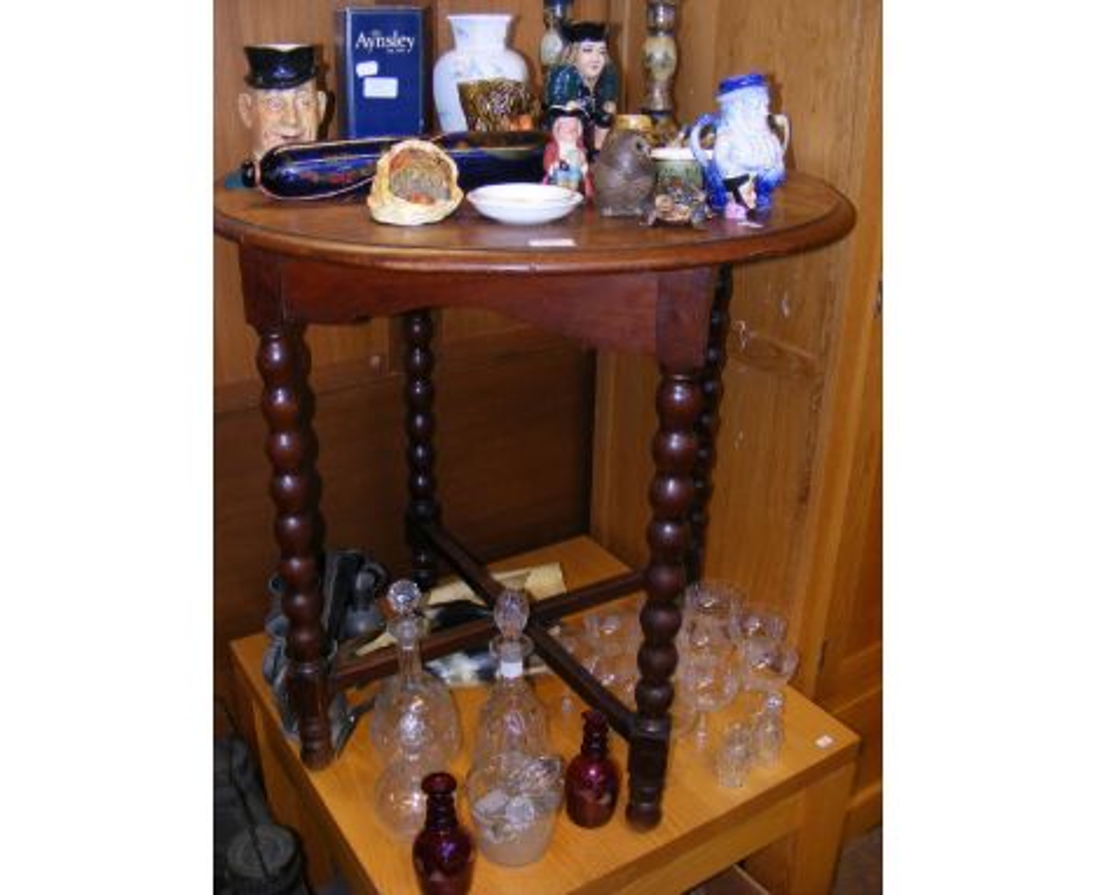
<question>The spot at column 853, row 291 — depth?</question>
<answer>From the lens, the spot at column 853, row 291 is about 1.96 m away.</answer>
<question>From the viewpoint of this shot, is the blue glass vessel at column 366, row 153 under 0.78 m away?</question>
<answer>no</answer>
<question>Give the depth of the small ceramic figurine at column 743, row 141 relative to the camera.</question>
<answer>From the lens, the small ceramic figurine at column 743, row 141 is about 1.72 m away.</answer>
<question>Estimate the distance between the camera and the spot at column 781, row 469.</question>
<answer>Measured from the camera, the spot at column 781, row 469 is 2.14 m away.</answer>
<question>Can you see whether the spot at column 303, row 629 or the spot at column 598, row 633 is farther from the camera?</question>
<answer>Of the spot at column 303, row 629 and the spot at column 598, row 633, the one with the larger depth is the spot at column 598, row 633.</answer>
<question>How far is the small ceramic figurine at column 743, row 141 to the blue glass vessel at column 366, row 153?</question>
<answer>distance from the small ceramic figurine at column 743, row 141 to the blue glass vessel at column 366, row 153 is roughly 0.44 m</answer>
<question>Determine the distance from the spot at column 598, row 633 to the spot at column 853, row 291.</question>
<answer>In the real scene, the spot at column 598, row 633 and the spot at column 853, row 291 are separated by 0.63 m, point to point.</answer>
